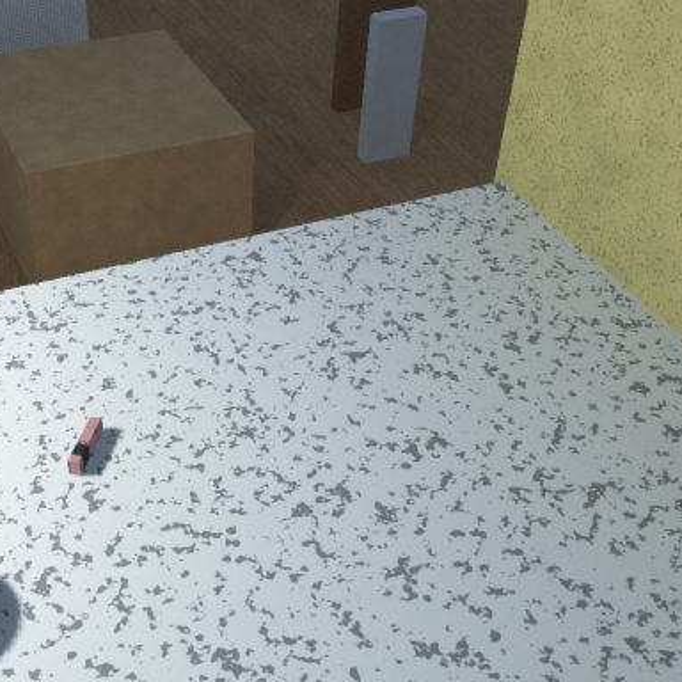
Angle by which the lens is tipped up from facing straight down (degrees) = 51
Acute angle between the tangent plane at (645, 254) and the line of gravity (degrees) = 0
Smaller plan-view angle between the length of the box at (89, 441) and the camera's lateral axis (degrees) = 80
